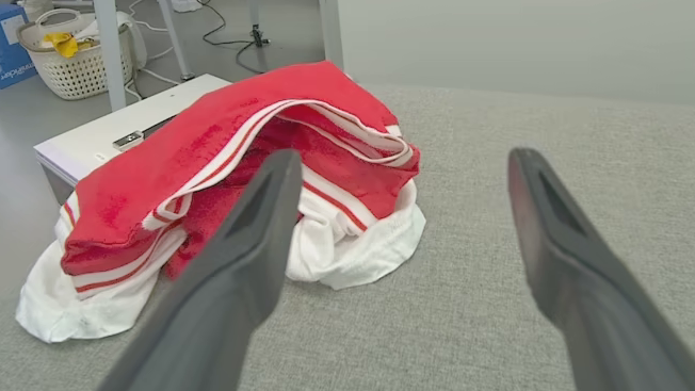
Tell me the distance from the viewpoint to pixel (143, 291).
28.4 centimetres

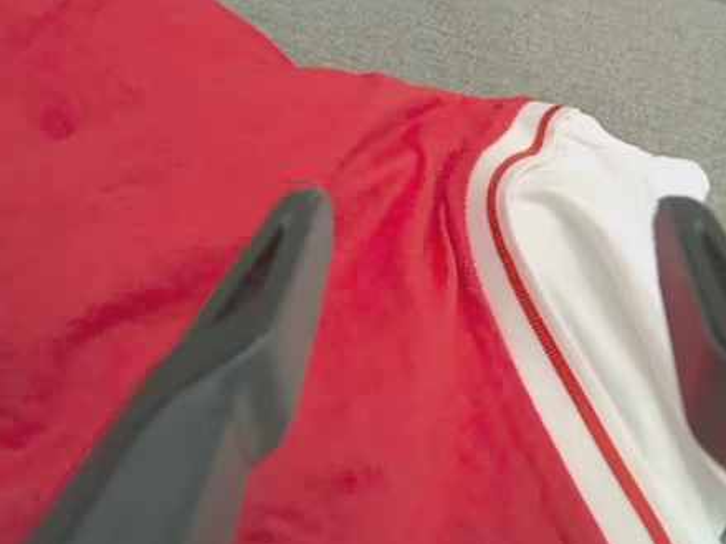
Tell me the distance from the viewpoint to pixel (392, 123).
22.4 centimetres

